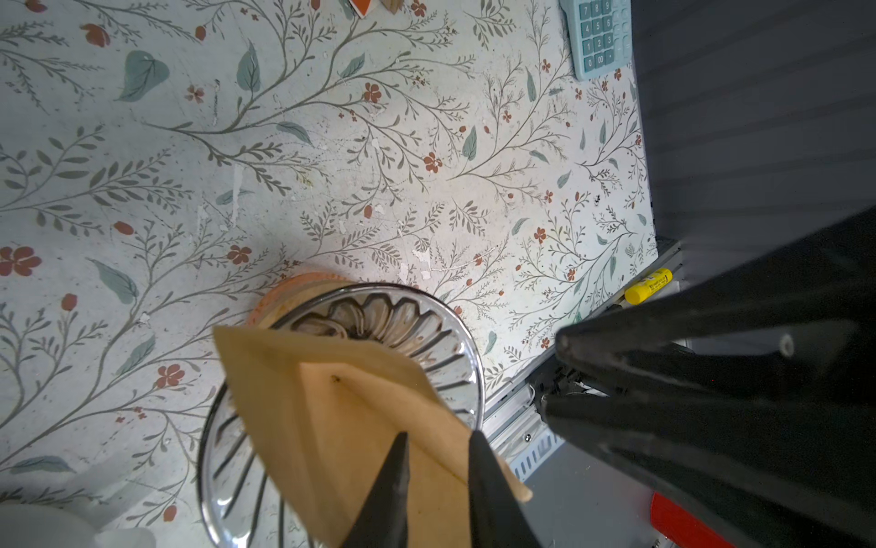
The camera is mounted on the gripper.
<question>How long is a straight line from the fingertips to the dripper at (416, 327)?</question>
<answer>About 5.1 centimetres</answer>
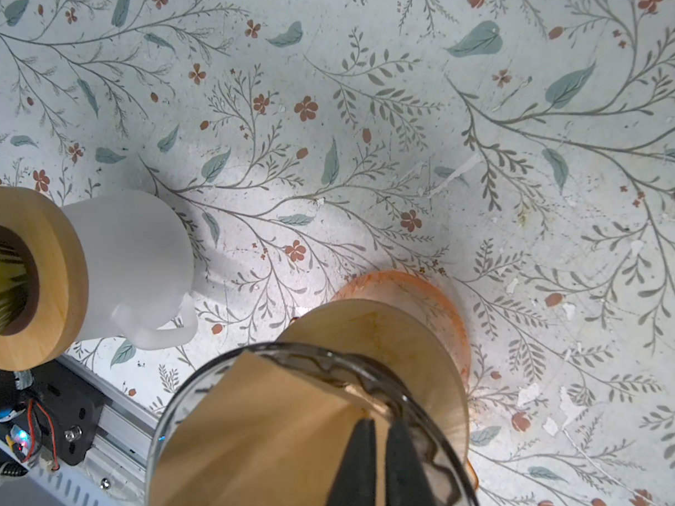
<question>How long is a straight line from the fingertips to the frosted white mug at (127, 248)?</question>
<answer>About 22.0 centimetres</answer>
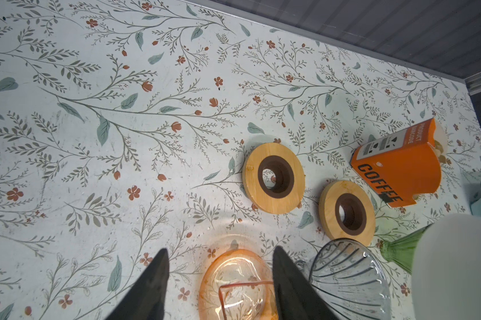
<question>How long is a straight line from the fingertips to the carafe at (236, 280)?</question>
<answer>About 20.5 centimetres</answer>
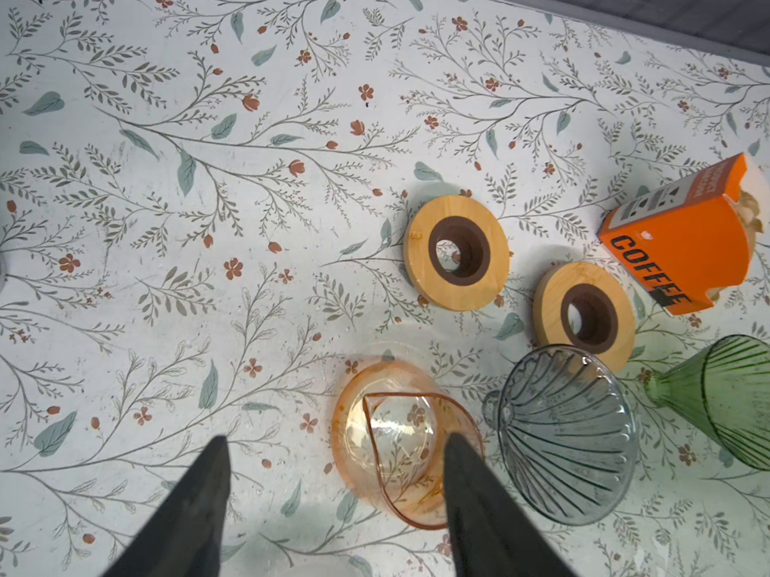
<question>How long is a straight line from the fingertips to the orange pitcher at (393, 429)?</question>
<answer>About 26.2 centimetres</answer>
